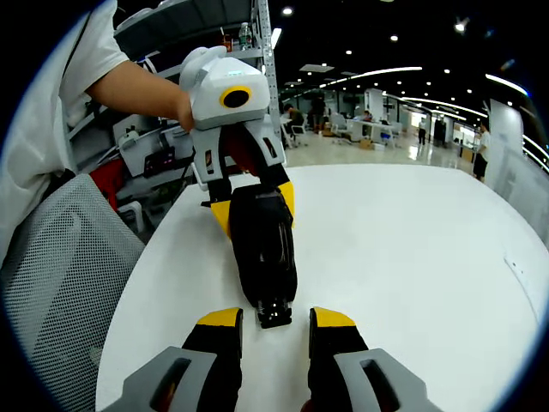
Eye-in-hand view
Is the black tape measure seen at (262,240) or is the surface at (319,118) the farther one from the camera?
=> The surface at (319,118)
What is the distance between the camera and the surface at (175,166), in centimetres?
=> 99 cm
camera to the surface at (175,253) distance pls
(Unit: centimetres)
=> 22 cm
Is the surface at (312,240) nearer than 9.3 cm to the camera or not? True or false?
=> False
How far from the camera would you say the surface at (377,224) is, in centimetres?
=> 24 cm
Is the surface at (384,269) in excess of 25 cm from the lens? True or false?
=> False
